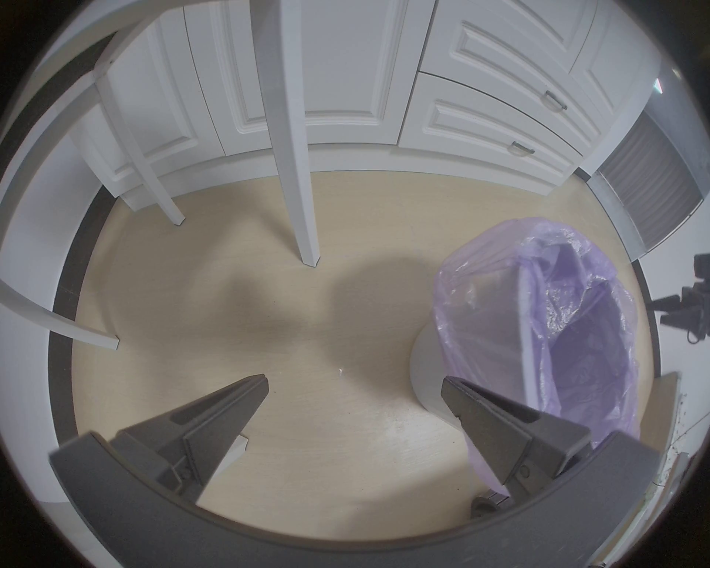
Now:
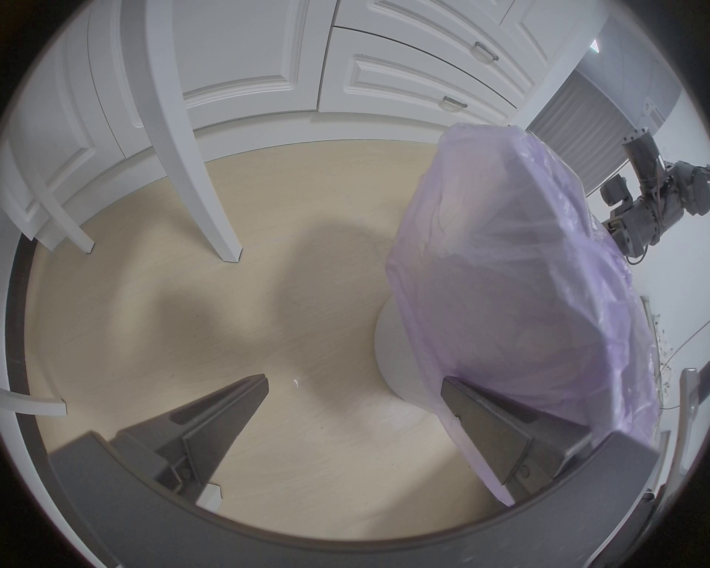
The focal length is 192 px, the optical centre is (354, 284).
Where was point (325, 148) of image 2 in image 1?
[399, 178]
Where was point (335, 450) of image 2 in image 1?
[353, 434]
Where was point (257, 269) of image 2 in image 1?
[329, 276]
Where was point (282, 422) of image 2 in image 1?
[319, 400]
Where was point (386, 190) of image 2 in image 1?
[446, 227]
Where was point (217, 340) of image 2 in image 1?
[285, 324]
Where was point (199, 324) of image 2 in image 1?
[273, 308]
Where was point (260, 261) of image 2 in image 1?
[332, 270]
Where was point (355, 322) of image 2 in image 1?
[398, 336]
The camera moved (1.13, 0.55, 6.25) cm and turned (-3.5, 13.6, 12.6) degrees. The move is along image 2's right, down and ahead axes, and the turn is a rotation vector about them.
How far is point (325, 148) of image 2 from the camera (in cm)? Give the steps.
In image 1: (399, 178)
Lens distortion: too large to triangulate
Depth ≈ 39.8 cm
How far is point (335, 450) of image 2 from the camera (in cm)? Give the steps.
In image 1: (353, 434)
Lens distortion: too large to triangulate
Depth ≈ 19.2 cm
